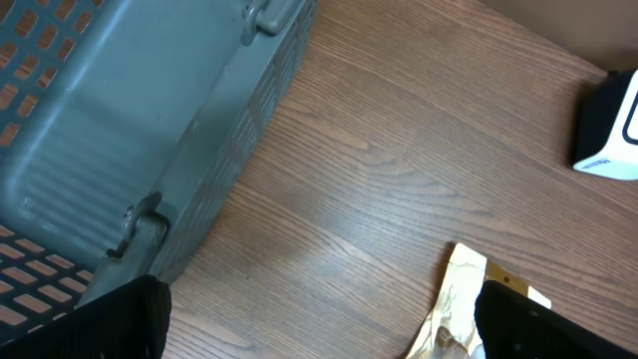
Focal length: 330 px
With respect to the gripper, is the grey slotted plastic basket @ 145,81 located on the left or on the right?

Aligning the TCP with the grey slotted plastic basket @ 145,81 requires a shift to the left.

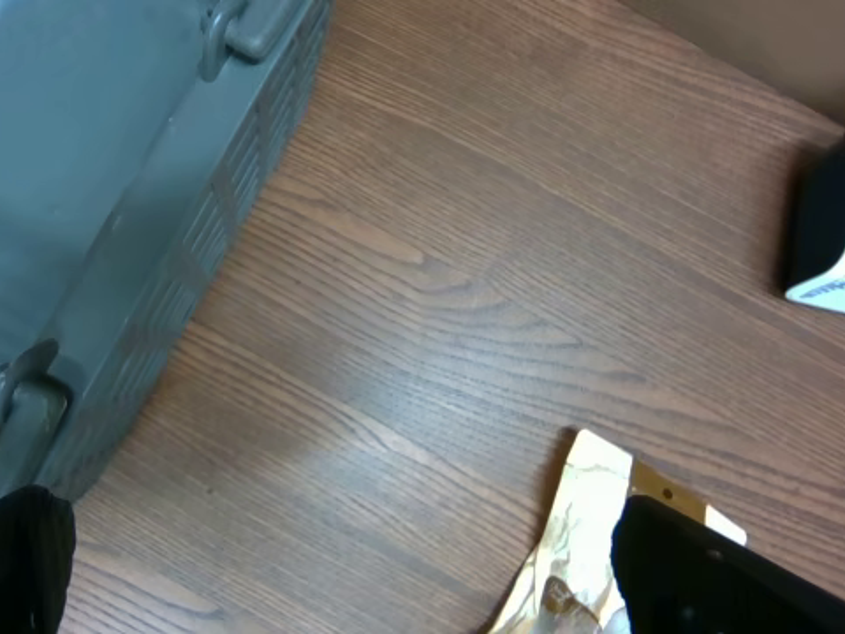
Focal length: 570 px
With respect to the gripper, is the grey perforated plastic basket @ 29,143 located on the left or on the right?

Aligning the TCP with the grey perforated plastic basket @ 29,143 requires a shift to the left.

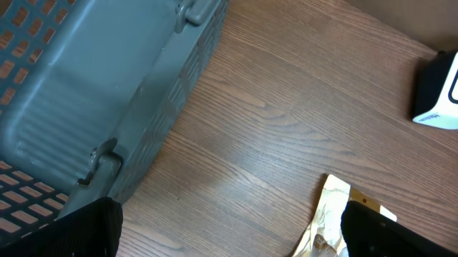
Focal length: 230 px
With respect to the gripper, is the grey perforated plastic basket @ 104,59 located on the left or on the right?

Aligning the TCP with the grey perforated plastic basket @ 104,59 requires a shift to the left.

